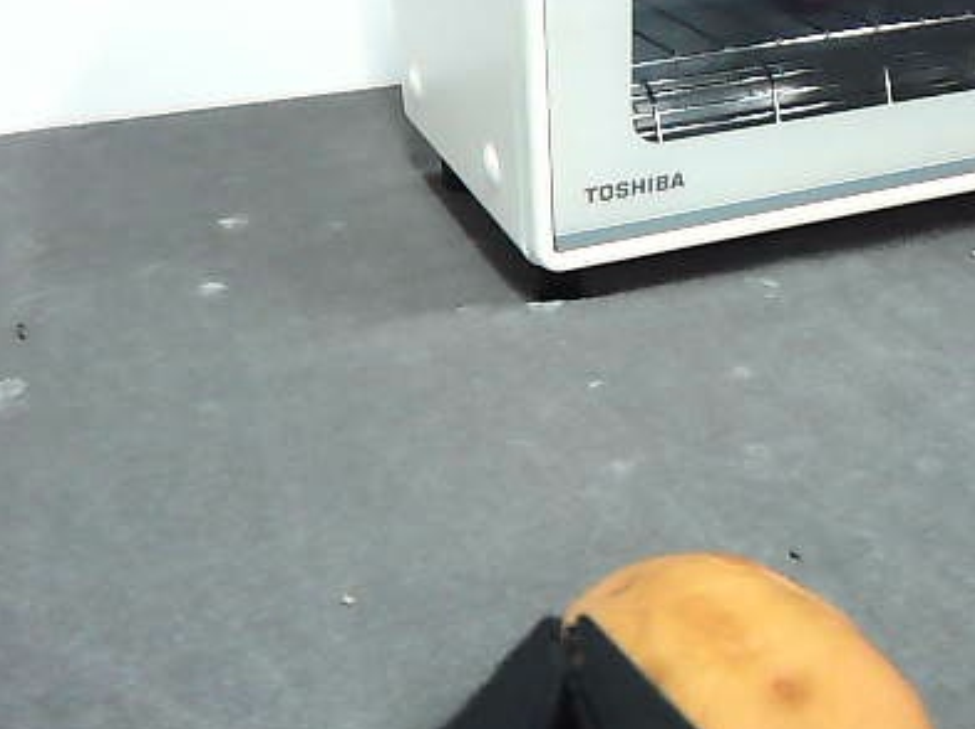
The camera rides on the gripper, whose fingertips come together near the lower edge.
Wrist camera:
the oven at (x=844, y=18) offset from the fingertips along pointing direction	0.36 meters
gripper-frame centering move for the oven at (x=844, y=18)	right 0.11 meters, up 0.07 meters
